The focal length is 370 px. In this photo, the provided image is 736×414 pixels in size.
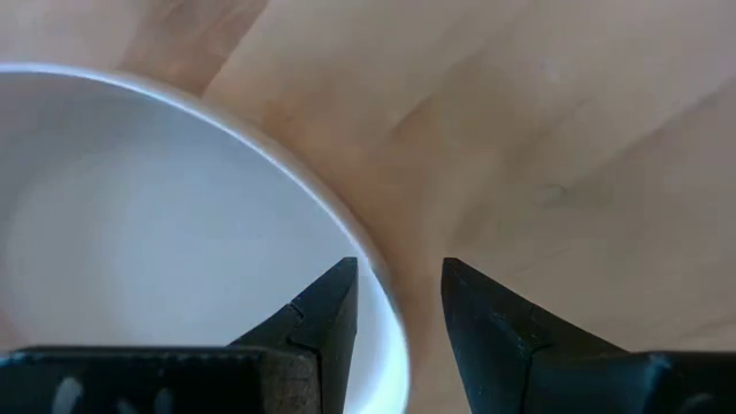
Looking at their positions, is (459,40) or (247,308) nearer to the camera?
(459,40)

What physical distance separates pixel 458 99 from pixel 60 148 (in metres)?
0.123

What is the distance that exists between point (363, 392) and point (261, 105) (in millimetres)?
112

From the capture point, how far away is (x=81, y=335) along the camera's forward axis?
16.0 centimetres

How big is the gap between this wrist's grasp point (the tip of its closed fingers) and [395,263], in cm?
1.2

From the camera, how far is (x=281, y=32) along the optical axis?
94 mm

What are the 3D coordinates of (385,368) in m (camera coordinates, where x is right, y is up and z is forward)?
(0.006, -0.058, 0.136)

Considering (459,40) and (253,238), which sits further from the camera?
(253,238)

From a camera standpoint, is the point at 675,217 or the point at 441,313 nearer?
the point at 675,217

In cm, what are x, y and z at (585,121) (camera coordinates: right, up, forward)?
(5.4, 2.2, 9.3)

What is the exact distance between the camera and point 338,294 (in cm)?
7.9

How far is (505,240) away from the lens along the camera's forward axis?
4.38 inches

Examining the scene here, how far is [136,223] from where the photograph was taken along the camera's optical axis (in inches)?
5.05

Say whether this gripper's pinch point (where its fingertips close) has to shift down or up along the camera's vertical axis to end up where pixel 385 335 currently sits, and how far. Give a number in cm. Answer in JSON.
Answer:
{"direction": "down", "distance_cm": 2.5}

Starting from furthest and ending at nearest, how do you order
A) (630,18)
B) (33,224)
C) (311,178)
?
(33,224) > (311,178) > (630,18)

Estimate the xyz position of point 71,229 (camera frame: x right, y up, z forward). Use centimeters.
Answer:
(-10.9, -0.7, 13.4)

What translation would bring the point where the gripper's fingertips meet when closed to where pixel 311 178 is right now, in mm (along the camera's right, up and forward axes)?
(-28, 28, 0)

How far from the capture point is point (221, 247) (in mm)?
127

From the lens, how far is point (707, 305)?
0.363ft

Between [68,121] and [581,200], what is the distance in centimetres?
15.1

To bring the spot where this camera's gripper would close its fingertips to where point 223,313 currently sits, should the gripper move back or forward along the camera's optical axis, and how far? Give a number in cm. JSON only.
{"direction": "forward", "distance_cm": 3.3}

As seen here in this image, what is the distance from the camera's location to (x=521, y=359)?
0.063 meters

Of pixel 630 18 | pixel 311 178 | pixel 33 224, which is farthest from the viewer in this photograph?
pixel 33 224

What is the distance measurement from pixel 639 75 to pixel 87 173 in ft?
0.528

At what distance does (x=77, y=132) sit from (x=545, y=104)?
0.135 metres

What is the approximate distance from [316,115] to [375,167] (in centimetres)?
2.2

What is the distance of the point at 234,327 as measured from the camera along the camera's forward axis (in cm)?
14.6
